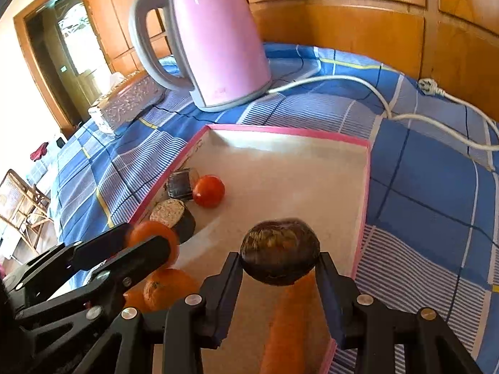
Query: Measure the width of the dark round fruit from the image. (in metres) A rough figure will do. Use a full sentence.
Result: Width-wise, the dark round fruit comes in at 0.04 metres.
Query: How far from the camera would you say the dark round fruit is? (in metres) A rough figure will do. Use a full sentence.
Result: In this image, the depth of the dark round fruit is roughly 0.11 metres.
